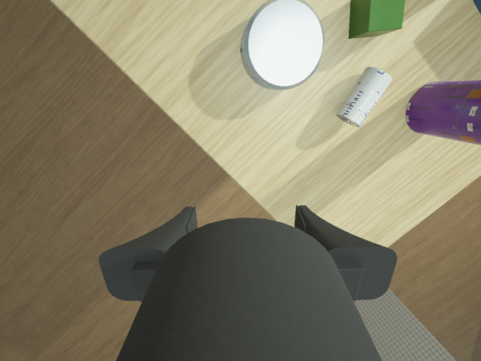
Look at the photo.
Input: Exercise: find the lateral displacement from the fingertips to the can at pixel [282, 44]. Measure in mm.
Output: Right 38 millimetres.
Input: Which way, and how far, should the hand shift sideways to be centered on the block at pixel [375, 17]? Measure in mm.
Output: Right 130 millimetres.
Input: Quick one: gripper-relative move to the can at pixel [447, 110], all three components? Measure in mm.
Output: Right 220 millimetres, up 43 millimetres and forward 146 millimetres.
